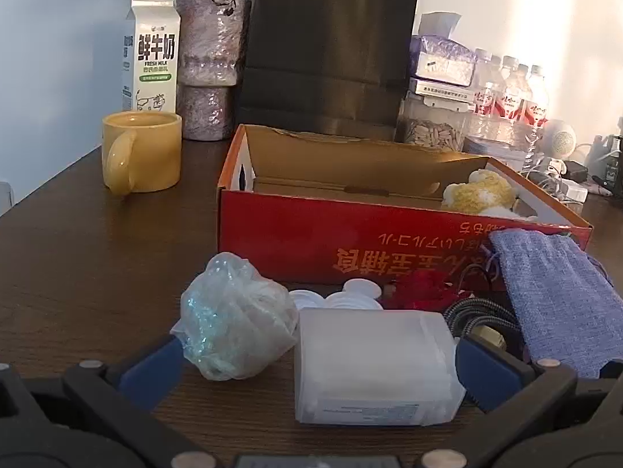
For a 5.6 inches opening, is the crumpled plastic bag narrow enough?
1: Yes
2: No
1: Yes
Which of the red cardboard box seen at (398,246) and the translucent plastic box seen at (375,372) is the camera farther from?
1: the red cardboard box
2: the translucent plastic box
1: the red cardboard box
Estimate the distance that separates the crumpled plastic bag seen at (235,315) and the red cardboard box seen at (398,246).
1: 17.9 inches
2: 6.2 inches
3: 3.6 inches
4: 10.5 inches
2: 6.2 inches
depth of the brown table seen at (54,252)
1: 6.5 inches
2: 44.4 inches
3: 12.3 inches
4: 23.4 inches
3: 12.3 inches
